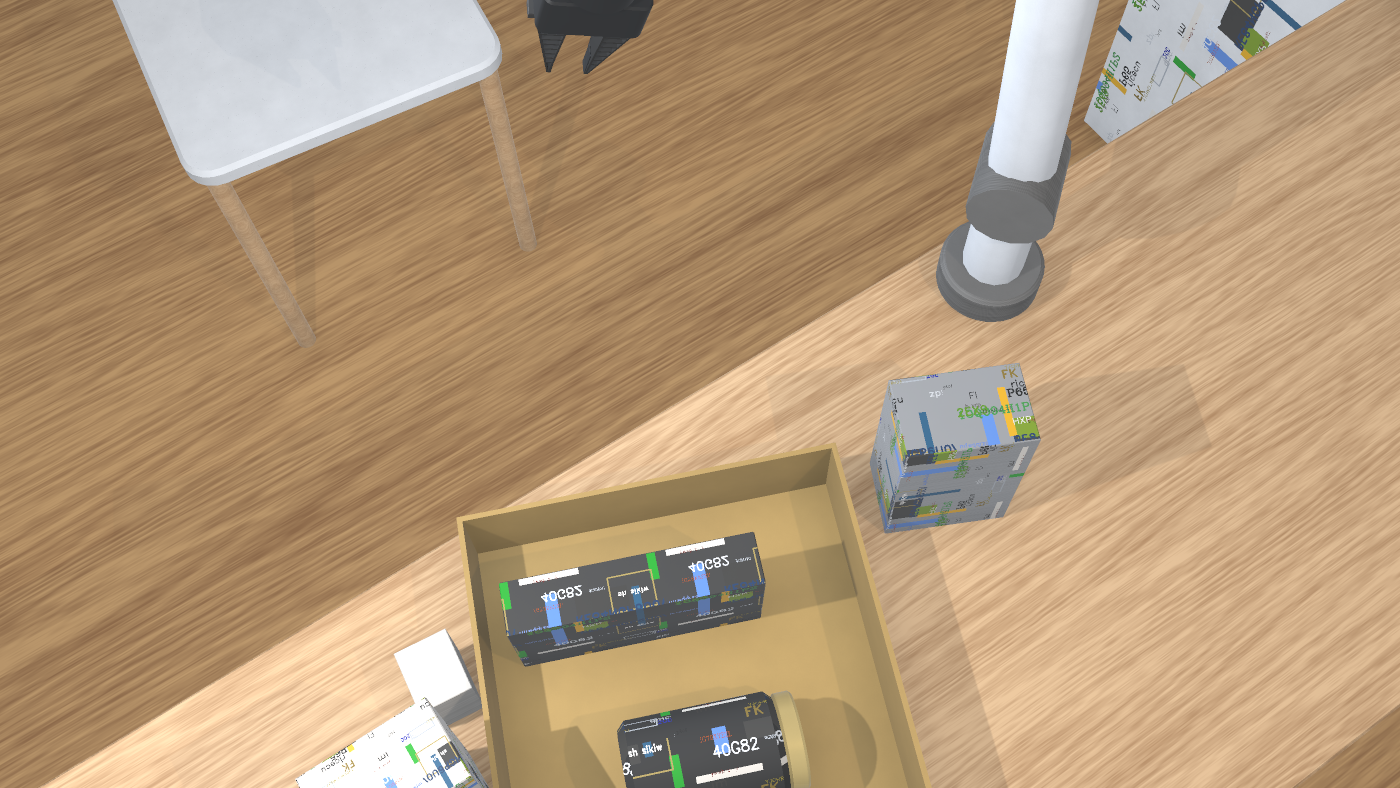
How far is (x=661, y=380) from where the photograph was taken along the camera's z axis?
6.875ft

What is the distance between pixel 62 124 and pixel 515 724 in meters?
1.76

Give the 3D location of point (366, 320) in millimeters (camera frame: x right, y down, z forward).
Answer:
(-526, -116, 2153)

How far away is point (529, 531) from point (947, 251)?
1.434 feet

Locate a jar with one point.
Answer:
(718, 745)

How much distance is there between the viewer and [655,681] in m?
1.06

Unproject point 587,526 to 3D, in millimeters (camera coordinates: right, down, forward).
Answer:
(-91, 108, 1108)

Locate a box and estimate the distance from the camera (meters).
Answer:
(952, 447), 0.982 meters

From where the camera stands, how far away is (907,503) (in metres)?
1.06

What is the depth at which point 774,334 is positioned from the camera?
2.13 metres

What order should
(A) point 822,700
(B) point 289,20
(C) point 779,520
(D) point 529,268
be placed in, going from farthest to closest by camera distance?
(D) point 529,268 > (B) point 289,20 > (C) point 779,520 > (A) point 822,700

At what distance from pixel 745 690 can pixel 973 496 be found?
9.18 inches

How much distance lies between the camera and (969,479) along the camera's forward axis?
1034 millimetres

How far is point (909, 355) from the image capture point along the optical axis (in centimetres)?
118.9

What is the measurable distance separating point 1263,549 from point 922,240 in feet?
3.82

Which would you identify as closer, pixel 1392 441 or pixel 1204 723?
pixel 1204 723

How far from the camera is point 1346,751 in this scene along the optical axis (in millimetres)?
1825

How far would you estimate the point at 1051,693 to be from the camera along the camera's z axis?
1054mm

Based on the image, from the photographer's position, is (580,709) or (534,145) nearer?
(580,709)
